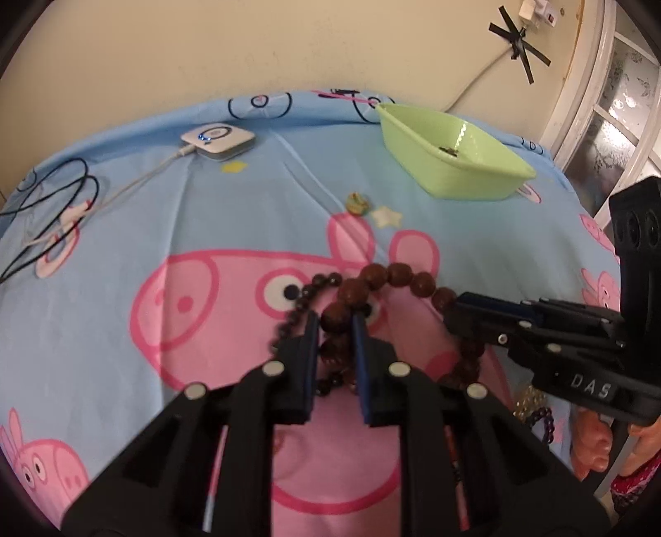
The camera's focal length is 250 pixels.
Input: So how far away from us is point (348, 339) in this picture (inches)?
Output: Approx. 4.7 in
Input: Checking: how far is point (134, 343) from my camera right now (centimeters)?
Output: Approx. 10.9 cm
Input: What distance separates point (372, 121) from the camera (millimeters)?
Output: Approx. 311 mm
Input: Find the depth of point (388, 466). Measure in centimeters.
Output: Approx. 9.2 cm
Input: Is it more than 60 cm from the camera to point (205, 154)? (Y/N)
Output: N
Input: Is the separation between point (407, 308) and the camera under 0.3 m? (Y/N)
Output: Y
